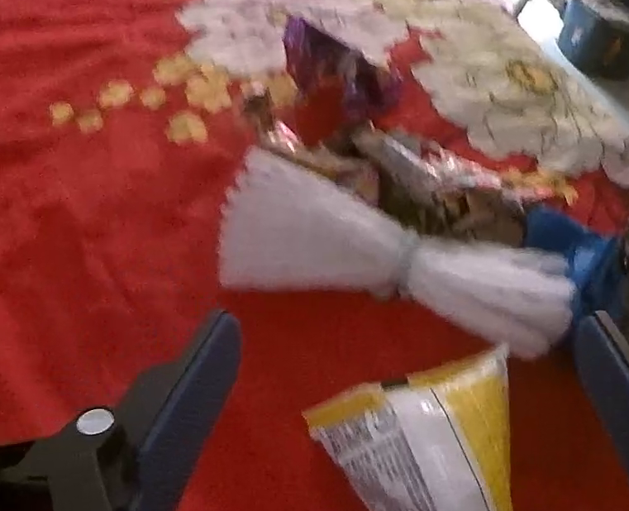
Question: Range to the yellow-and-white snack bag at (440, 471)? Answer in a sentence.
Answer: Seen from the camera, the yellow-and-white snack bag at (440, 471) lies at a depth of 0.136 m.

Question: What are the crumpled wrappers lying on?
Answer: A red cloth

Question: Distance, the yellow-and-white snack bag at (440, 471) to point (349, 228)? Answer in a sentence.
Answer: As the crow flies, the yellow-and-white snack bag at (440, 471) to point (349, 228) is 0.099 m.

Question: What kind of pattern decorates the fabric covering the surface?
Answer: It has a floral pattern.

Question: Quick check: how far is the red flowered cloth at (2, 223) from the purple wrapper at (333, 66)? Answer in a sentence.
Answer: Between the red flowered cloth at (2, 223) and the purple wrapper at (333, 66), the distance is 0.191 m.

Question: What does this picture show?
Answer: A gripper is held over a cloth-covered surface scattered with crumpled wrappers, a packet and a tied white bundle.

